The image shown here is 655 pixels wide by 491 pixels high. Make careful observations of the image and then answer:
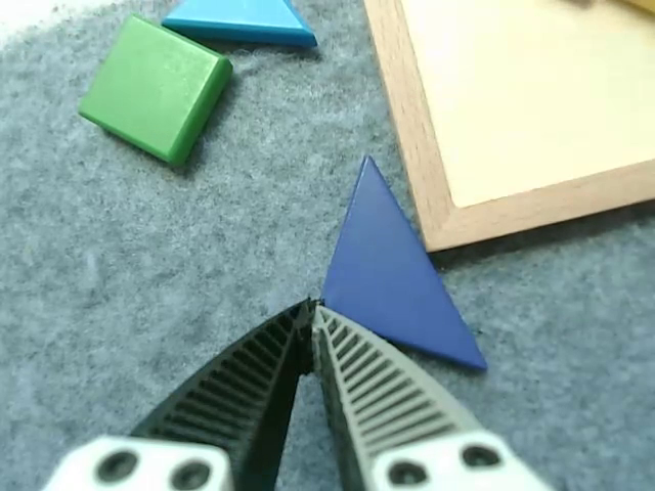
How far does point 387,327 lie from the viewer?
124 millimetres

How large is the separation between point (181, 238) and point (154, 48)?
0.185 ft

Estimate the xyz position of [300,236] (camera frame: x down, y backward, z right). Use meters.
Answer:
(-0.003, -0.137, -0.008)

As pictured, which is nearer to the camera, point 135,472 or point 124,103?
point 135,472

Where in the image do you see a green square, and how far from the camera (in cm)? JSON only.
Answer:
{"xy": [157, 89], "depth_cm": 13.6}

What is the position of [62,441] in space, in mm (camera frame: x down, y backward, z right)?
(61, -144, -82)

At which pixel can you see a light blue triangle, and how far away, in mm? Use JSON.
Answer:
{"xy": [241, 21], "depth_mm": 135}

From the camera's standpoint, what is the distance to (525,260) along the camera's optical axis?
0.418 ft

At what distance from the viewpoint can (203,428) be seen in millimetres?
85

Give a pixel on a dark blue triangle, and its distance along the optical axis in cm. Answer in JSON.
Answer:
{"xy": [389, 276], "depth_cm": 12.5}

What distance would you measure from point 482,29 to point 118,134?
11.0 centimetres

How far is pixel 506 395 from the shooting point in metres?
0.126

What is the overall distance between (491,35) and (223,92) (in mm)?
81

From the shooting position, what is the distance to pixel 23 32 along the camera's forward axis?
157mm

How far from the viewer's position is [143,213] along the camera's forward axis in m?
0.145

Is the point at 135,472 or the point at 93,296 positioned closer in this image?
the point at 135,472

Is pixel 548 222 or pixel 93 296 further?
pixel 93 296

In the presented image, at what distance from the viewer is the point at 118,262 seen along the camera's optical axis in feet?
0.477

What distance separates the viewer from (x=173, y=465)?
2.79 inches

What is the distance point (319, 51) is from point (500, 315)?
0.094 metres
